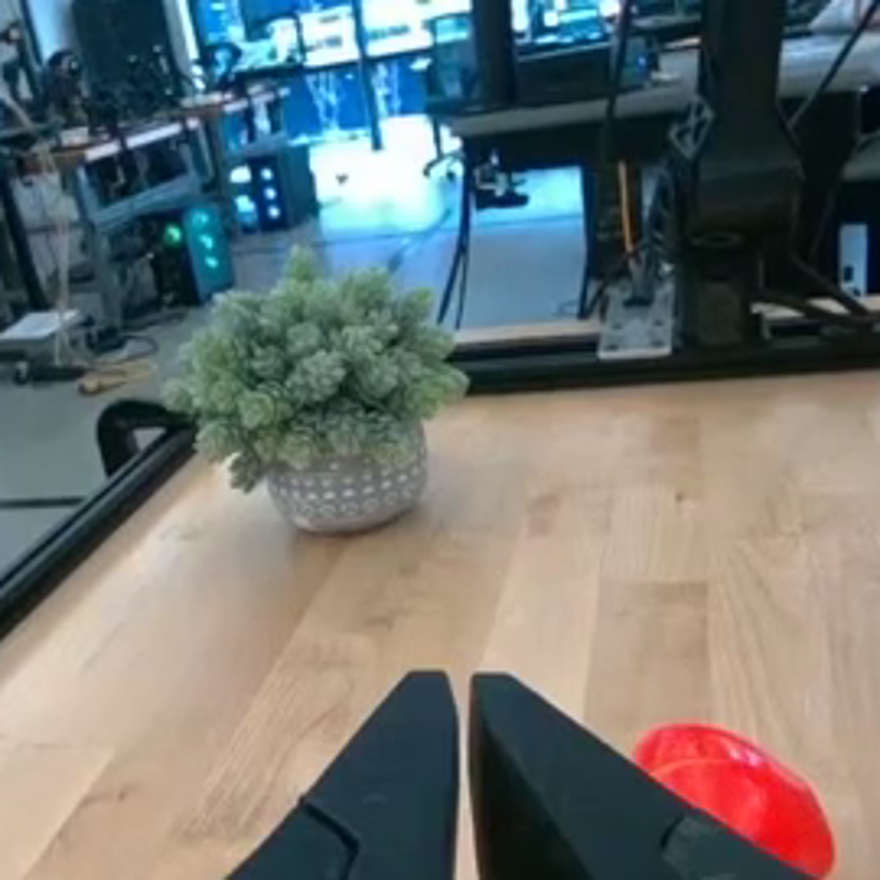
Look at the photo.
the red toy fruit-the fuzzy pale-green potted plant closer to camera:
The red toy fruit
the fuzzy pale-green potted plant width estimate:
0.13 m
